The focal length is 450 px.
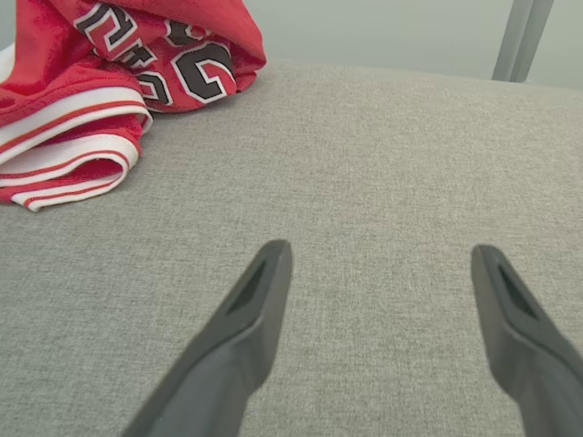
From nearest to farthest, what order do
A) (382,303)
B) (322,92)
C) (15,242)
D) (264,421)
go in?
(264,421) → (382,303) → (15,242) → (322,92)

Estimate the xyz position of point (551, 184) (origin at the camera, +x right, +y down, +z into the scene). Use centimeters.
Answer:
(16.1, -2.2, 25.7)

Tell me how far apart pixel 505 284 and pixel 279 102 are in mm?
275

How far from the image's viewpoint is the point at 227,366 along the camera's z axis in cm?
7.6

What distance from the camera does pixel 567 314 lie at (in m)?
0.19

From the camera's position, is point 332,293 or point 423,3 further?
point 423,3

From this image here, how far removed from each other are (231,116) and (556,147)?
0.23 m

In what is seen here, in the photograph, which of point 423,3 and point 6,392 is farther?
point 423,3

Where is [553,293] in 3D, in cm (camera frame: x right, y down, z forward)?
(12.4, 3.6, 19.5)

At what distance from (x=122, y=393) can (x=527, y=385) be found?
15.0cm

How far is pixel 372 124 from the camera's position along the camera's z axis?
1.017 ft

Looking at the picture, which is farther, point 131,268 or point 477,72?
point 477,72

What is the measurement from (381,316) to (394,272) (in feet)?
0.09

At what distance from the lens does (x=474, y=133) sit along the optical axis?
305 mm

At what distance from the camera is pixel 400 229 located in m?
0.23

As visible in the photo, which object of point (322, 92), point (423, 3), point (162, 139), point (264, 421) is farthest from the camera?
point (423, 3)

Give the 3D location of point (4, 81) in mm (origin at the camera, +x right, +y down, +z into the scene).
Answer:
(-151, -73, 261)

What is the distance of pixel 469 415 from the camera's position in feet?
0.52

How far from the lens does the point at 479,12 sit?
0.63 metres

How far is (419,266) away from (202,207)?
11.6 centimetres

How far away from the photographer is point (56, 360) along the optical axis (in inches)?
7.21

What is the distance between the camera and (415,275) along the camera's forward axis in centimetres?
20.6

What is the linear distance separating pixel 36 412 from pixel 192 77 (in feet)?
0.71
